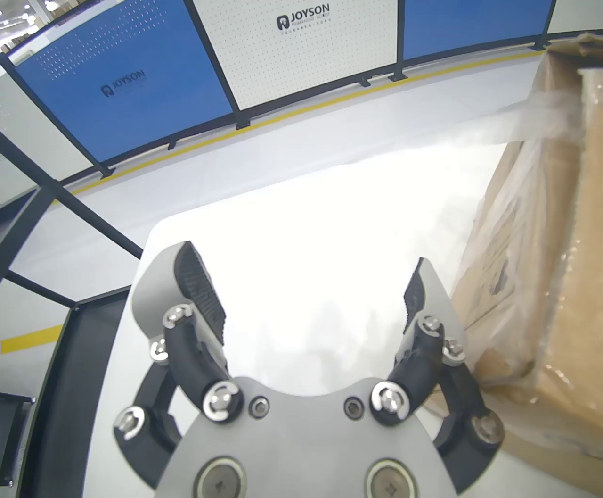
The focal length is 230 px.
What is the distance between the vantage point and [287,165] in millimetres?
1512

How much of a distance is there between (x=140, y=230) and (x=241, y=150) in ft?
3.055

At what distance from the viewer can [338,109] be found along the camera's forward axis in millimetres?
1783

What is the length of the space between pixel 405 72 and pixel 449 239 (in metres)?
2.375

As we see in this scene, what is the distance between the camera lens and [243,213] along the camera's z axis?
13.92 inches

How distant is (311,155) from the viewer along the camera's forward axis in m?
1.516

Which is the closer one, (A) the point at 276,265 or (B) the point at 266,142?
(A) the point at 276,265

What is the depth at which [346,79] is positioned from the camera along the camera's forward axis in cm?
187.6

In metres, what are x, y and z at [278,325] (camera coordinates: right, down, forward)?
(-0.030, 0.081, 0.237)

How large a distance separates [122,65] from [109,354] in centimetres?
205.6

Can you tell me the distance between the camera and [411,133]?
141.3 cm

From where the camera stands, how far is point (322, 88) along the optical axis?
1901 millimetres

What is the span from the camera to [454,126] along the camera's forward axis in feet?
4.489

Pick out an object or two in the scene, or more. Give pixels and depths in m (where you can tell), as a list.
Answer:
- white table (305, 211): 0.324 m
- cardboard box (542, 235)

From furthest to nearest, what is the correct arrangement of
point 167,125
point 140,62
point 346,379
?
1. point 167,125
2. point 140,62
3. point 346,379

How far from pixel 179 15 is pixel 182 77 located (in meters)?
0.383

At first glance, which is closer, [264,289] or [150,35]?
[264,289]

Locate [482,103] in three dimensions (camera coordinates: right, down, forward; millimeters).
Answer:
(1194, -995, 1443)
